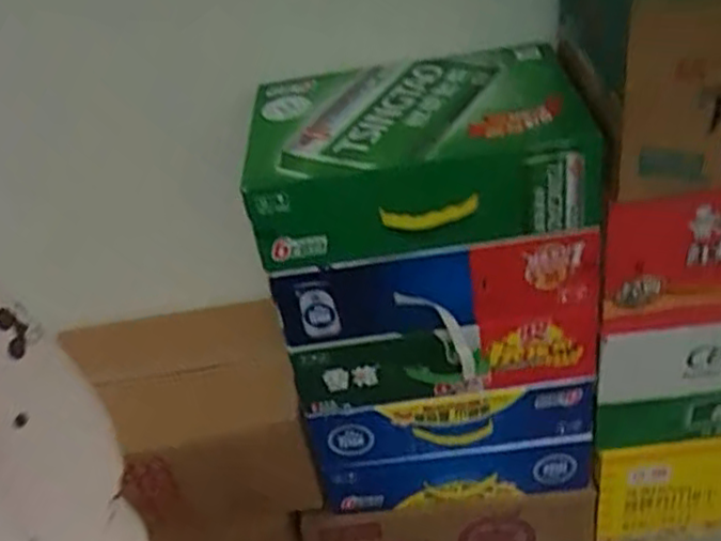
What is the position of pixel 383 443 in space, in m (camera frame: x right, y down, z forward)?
(0.034, 0.246, 1.080)

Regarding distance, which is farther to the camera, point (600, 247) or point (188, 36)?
point (600, 247)

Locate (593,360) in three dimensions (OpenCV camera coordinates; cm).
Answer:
(31.8, 12.3, 102.2)

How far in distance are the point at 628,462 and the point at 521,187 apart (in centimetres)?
51.9

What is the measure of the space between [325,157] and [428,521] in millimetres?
631

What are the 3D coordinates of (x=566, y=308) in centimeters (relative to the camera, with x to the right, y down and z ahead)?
(27.0, 5.0, 98.2)

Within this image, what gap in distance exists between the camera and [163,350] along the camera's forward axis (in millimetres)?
1087

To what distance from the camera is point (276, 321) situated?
3.189ft

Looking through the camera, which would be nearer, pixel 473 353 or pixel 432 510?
pixel 473 353

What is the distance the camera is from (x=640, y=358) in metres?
1.026

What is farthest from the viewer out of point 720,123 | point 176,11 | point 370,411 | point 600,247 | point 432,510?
point 432,510

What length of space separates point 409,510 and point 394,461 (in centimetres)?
12.4

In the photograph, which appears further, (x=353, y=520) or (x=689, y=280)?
(x=353, y=520)

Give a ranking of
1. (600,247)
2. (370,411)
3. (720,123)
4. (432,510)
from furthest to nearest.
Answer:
(432,510), (370,411), (600,247), (720,123)

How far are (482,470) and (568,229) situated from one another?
1.387ft

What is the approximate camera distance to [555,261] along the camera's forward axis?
36.49 inches

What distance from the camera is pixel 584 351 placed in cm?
101.3

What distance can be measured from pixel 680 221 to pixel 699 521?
0.596m

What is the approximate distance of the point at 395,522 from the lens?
1.193 meters

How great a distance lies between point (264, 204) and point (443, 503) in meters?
0.588

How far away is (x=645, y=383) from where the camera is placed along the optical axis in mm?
1049

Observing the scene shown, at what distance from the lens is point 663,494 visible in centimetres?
120.0

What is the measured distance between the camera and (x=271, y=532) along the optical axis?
1.207 meters
